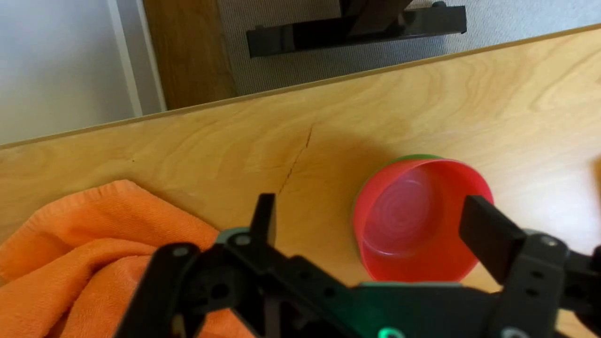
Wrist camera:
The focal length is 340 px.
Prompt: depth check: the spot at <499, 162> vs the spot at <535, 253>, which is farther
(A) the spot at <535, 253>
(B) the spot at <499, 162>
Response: B

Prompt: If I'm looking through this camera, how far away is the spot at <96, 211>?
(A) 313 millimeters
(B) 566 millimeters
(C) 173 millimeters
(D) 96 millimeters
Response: A

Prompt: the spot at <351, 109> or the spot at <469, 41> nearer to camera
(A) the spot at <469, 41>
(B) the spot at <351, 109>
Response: B

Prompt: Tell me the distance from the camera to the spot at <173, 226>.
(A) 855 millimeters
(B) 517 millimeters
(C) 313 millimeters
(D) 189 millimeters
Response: C

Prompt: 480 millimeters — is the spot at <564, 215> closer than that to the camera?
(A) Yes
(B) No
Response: A

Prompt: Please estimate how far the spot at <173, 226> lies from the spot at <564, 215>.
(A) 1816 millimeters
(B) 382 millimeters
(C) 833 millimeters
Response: B

